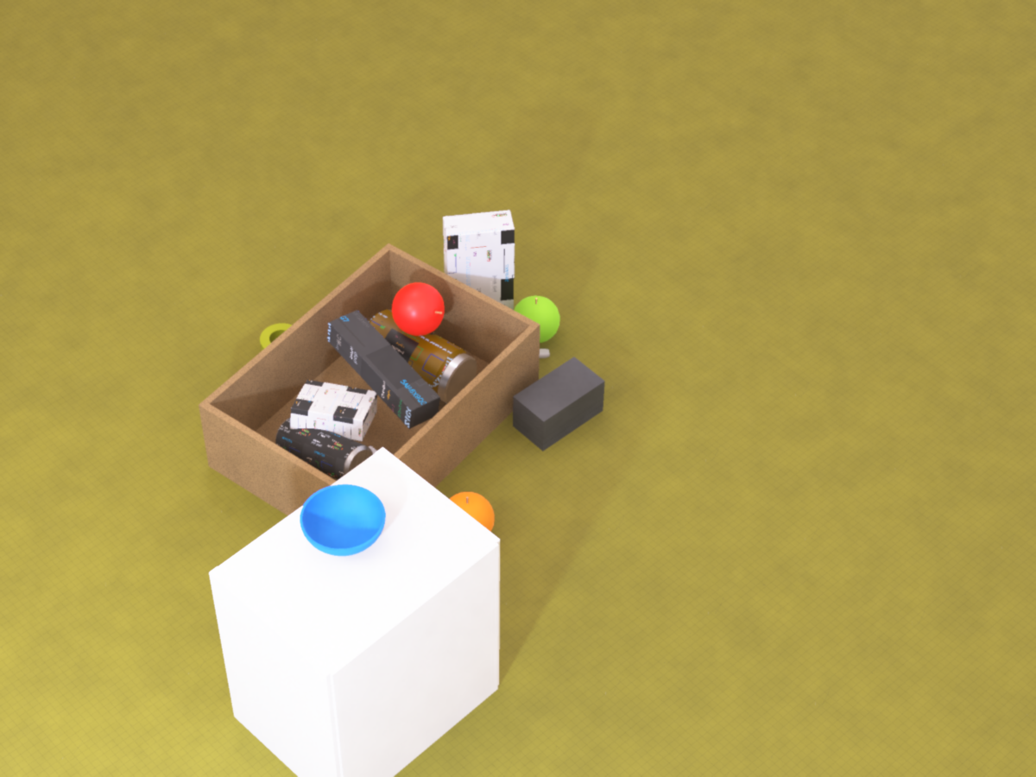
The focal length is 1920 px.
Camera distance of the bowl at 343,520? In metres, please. 2.10
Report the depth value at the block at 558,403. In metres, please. 2.53
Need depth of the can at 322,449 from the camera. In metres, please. 2.43
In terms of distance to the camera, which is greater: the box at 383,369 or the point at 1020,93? point at 1020,93
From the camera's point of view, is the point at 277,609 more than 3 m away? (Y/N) N
